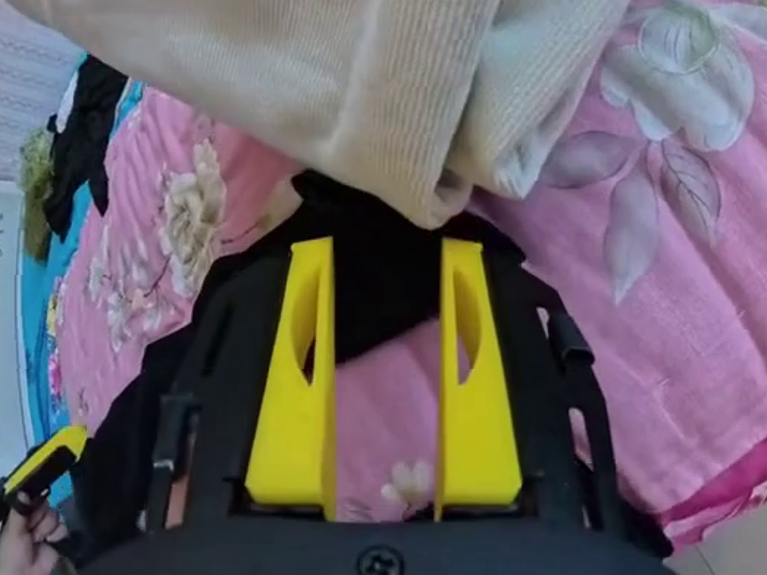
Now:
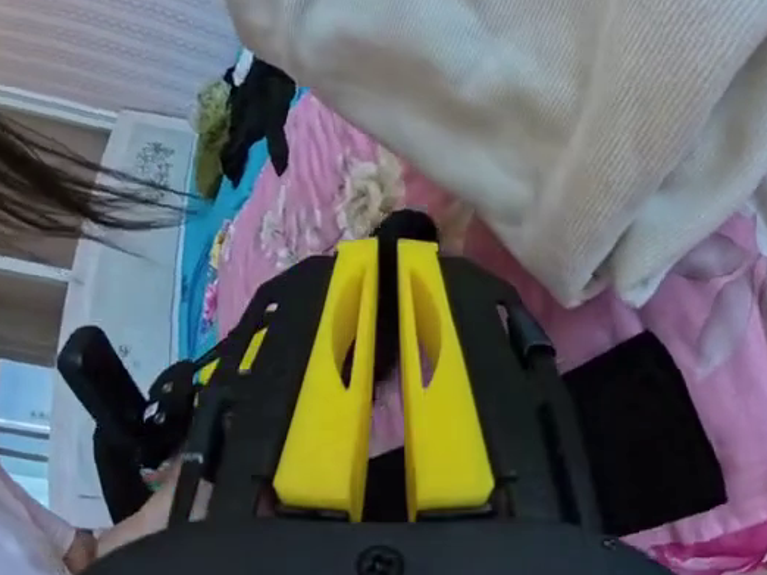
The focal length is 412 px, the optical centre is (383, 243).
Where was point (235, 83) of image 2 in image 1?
[58, 130]
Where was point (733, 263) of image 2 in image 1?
[620, 158]
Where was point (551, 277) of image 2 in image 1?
[390, 186]
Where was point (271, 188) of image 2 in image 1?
[95, 232]
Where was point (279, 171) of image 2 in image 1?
[102, 210]
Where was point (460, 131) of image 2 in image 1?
[244, 34]
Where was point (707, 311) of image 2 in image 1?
[604, 219]
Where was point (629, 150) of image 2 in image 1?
out of view
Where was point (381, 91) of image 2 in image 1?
[150, 12]
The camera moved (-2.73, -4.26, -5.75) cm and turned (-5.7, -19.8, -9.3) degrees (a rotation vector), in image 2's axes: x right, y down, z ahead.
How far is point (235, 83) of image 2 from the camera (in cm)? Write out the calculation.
In image 1: (58, 130)
Lens distortion: too large to triangulate
Depth by eye ~ 121.0 cm
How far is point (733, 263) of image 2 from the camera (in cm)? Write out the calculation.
In image 1: (620, 158)
Lens distortion: too large to triangulate
Depth by eye ~ 17.6 cm
